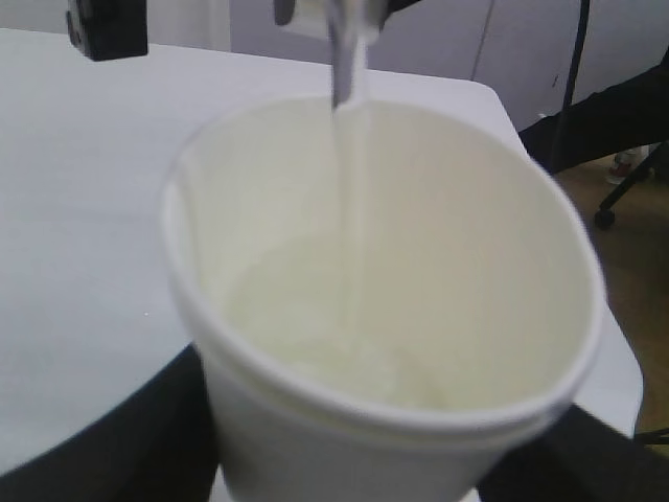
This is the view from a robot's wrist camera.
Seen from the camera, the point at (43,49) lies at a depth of 54.0 cm.
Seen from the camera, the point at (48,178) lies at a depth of 34.7 cm.
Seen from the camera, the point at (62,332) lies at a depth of 24.3 cm.
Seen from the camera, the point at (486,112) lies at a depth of 52.3 cm.
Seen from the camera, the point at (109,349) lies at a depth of 23.8 cm.
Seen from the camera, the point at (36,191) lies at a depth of 33.3 cm.
